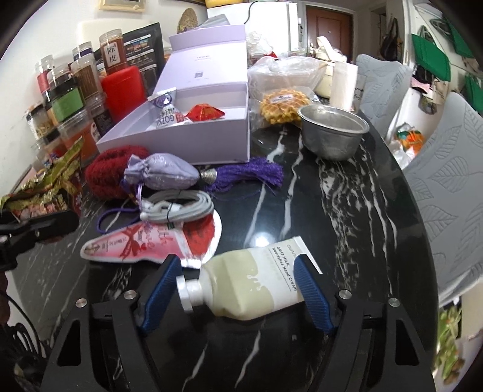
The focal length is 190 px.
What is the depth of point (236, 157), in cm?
22.1
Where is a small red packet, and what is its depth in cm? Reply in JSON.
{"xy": [202, 112], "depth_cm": 29.0}
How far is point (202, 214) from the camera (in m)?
0.155
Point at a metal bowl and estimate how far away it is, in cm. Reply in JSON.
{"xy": [332, 132], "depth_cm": 17.6}
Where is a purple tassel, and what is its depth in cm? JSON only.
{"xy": [259, 168], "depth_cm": 20.4}
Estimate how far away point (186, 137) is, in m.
0.202
